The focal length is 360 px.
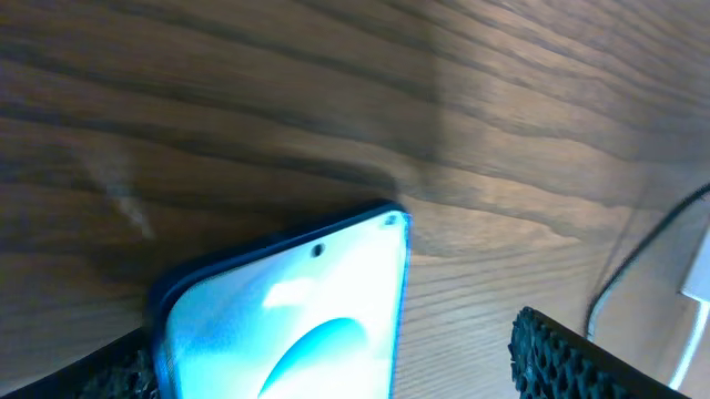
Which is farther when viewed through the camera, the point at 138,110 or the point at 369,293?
the point at 369,293

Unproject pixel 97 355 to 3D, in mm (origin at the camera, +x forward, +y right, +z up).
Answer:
(65, -48, -28)

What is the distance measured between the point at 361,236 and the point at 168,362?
53mm

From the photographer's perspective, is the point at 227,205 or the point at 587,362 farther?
the point at 227,205

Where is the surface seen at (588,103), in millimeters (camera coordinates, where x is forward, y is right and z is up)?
(158, 102, 43)

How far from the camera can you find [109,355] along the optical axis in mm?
65

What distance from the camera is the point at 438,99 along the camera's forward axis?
0.115 m

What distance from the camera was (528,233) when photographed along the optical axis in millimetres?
166

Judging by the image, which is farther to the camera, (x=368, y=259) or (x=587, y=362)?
(x=368, y=259)

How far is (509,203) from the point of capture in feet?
0.497

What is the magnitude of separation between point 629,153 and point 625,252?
7.4 cm

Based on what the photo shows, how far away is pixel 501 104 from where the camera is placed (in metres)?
0.131

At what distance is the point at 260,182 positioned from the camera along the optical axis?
94mm

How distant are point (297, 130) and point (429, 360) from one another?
119mm

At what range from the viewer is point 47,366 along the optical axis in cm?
8.2

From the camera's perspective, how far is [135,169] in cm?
7.9

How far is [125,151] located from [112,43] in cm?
2.1
